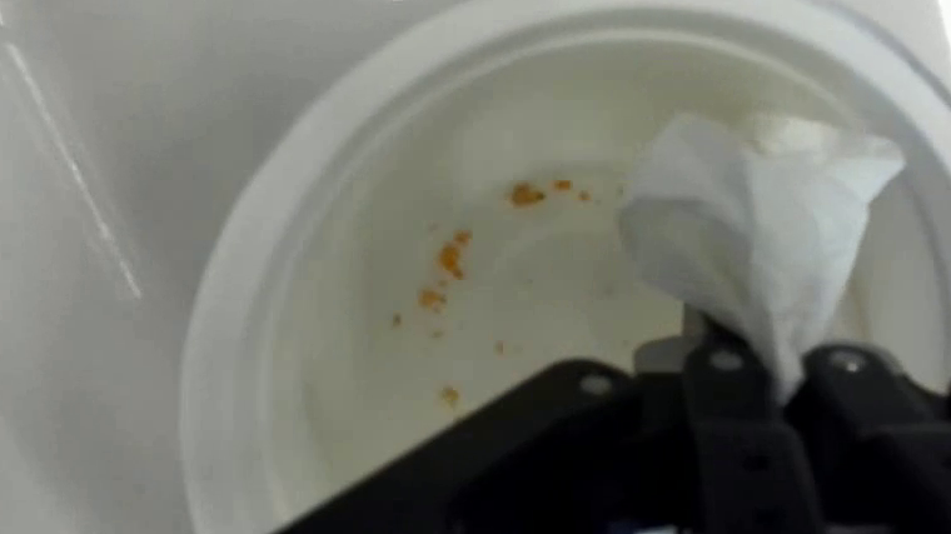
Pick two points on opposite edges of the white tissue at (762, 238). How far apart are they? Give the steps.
Physical size: about 3.8 cm
Edges: (630, 178), (849, 277)
Size in pixels = sqrt((849 - 630)^2 + (277 - 178)^2) = 240 px
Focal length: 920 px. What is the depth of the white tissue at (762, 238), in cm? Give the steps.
Distance from the camera = focal length * physical size / size in pixels = 920 * 3.8 / 240 = 14.6 cm
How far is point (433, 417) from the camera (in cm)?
21.6
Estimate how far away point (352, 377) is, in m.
0.20
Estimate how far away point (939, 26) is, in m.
0.22
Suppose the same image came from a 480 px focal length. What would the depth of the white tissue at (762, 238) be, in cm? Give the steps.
Distance from the camera = focal length * physical size / size in pixels = 480 * 3.8 / 240 = 7.6 cm
